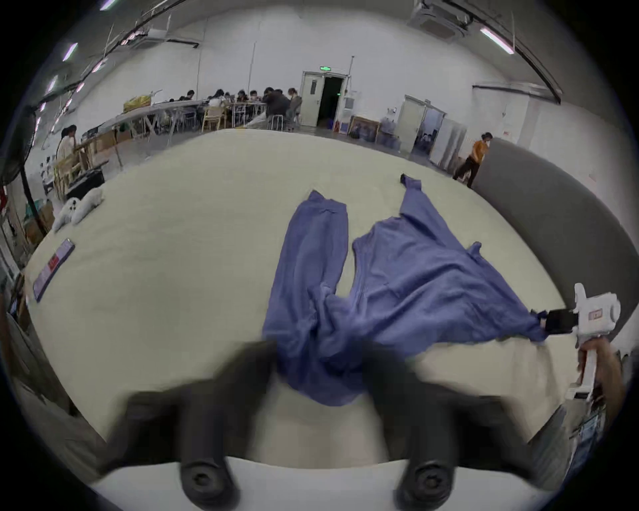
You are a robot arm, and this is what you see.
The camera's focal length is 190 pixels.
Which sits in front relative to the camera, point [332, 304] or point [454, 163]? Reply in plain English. Depth-wise, of point [332, 304] and point [454, 163], the nearer is point [332, 304].
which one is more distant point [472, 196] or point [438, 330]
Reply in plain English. Depth comparison of point [472, 196] and point [438, 330]: the farther is point [472, 196].
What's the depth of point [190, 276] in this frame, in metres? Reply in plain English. Measured from the camera, point [190, 276] is 0.204 metres away.
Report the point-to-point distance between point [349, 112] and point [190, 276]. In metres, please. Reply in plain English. The Euclidean distance from point [349, 112] to point [190, 276] measures 7.159 metres.
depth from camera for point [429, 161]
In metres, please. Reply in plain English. From where the picture was taken, point [429, 161] is about 5.697 metres away.
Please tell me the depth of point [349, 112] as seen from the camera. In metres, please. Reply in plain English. Looking through the camera, point [349, 112] is about 5.227 metres away.
